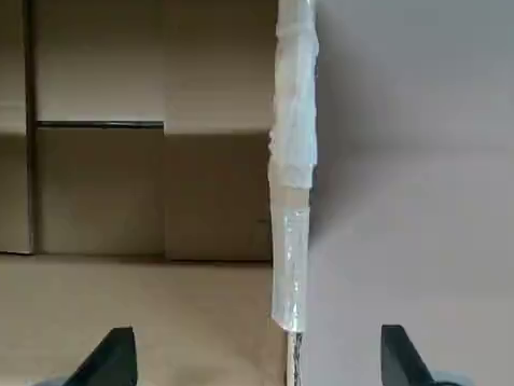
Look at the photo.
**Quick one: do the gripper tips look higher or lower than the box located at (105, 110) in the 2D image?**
lower

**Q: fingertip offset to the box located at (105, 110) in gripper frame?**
left: 142 millimeters, up: 92 millimeters, forward: 203 millimeters

